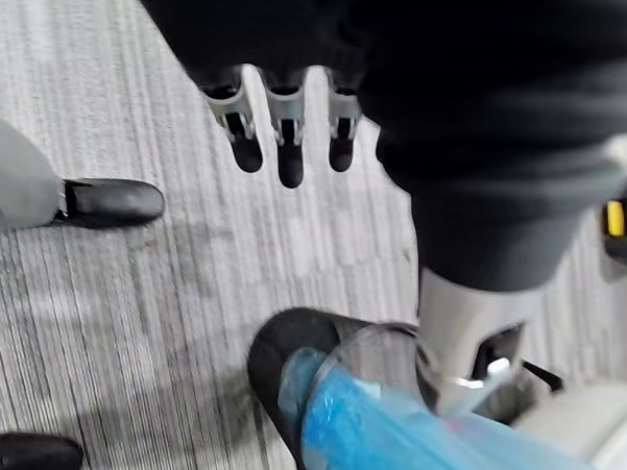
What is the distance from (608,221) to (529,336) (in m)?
0.600

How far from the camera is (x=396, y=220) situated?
704 millimetres

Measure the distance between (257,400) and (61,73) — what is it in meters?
0.568

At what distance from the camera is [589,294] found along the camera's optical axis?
3.901 ft

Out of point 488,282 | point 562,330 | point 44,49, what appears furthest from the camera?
point 562,330

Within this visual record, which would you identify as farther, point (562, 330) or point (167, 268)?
point (562, 330)

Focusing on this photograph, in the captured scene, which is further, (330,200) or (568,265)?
(568,265)

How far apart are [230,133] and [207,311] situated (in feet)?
1.364

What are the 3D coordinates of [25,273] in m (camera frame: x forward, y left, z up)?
(0.414, 0.373, -0.050)

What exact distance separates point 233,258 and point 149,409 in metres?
0.252

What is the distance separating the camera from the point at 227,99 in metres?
0.127

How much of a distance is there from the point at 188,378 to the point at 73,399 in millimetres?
146

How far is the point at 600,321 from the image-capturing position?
1.222 m

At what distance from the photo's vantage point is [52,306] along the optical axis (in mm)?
427

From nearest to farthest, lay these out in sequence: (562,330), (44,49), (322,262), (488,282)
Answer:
(488,282) < (44,49) < (322,262) < (562,330)

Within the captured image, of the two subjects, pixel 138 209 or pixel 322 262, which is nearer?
pixel 138 209

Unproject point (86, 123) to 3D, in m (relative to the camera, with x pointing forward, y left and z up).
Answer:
(0.441, 0.311, 0.153)

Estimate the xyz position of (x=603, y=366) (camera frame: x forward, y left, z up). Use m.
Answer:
(1.230, -1.165, -0.528)

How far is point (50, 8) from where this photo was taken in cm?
42.4

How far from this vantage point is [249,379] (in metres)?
0.530

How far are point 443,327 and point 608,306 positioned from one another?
1709 mm

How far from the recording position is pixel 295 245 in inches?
22.93

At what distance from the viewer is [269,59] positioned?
0.217 feet
